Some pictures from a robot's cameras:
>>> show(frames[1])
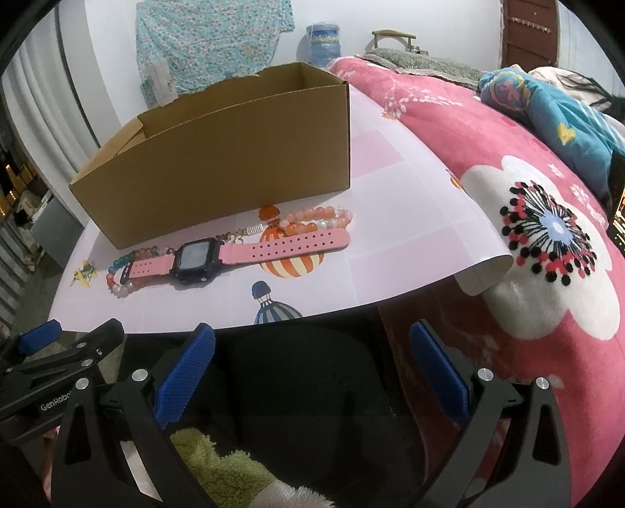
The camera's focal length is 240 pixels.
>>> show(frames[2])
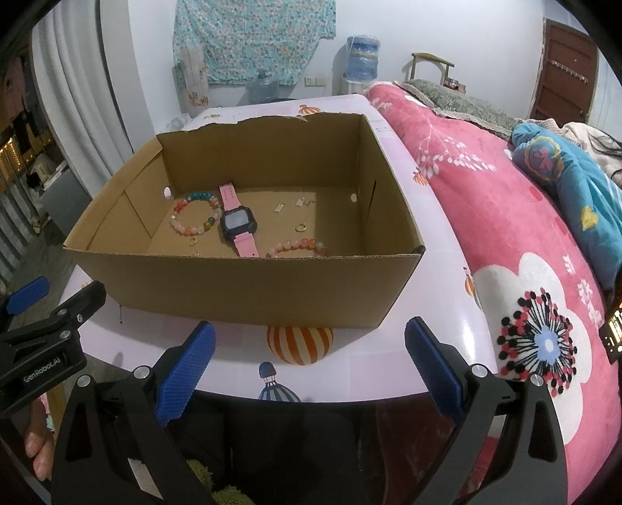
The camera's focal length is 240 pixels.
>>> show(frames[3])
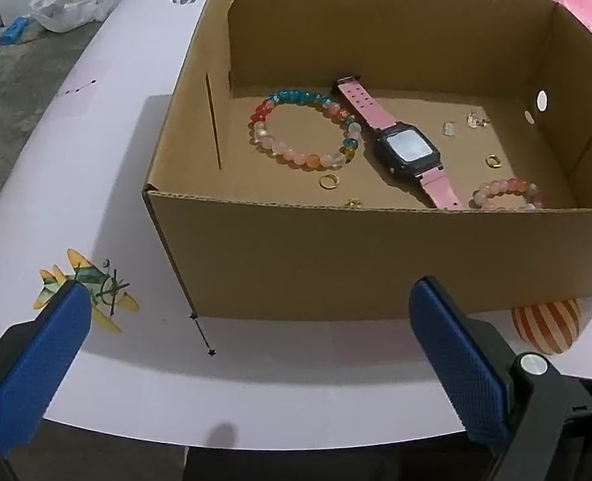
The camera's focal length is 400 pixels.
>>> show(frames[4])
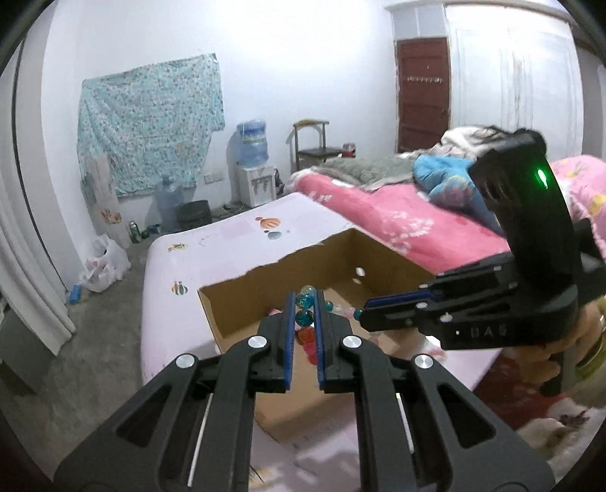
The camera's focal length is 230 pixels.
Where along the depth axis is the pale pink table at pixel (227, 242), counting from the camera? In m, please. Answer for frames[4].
0.618
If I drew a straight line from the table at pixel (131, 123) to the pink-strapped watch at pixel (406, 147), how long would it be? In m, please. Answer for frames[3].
0.219
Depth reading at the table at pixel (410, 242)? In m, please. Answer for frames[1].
0.179
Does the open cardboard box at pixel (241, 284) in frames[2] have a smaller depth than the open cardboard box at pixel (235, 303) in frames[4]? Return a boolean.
true
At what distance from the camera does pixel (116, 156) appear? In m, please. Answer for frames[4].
1.308
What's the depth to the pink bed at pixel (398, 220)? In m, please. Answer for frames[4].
0.599
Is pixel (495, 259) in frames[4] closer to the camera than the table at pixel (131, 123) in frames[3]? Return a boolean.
true
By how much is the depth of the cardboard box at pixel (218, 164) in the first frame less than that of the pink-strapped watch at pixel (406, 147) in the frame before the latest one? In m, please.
0.094
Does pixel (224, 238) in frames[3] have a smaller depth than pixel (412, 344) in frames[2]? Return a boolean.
false
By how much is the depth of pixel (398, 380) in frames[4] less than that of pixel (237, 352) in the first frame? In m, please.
0.096
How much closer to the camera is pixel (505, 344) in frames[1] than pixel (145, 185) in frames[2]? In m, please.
0.108
